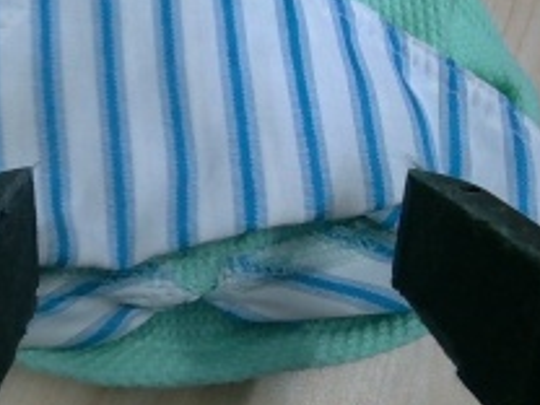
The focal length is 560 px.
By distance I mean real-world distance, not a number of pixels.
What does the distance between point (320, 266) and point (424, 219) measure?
0.116ft

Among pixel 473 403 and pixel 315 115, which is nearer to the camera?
pixel 315 115

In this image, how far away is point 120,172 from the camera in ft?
0.373

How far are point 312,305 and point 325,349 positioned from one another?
15mm

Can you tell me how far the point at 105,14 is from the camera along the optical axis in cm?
11.7

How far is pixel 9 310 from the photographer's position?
7.7 cm

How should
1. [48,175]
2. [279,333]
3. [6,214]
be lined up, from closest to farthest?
[6,214], [48,175], [279,333]

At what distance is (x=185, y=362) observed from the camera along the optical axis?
12.6cm

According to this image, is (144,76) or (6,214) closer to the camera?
(6,214)

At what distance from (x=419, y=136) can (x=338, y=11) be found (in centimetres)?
3.3

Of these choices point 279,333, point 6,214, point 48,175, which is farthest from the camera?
point 279,333

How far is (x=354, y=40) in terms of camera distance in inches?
4.99

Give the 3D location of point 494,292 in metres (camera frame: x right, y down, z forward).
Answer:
(0.028, 0.011, 0.080)

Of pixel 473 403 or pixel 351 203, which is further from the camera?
pixel 473 403

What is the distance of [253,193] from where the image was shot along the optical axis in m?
0.114

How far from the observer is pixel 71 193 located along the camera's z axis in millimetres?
112

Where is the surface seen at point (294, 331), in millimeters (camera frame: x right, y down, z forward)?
(5, 29, 133)

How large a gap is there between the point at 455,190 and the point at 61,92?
0.260 ft

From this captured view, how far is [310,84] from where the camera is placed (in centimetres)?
12.0

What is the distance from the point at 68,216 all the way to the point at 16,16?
4.8cm

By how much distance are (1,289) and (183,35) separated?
0.068 metres

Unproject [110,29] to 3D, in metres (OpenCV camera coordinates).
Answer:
(-0.035, -0.038, 0.117)

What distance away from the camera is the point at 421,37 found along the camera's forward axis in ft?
0.463
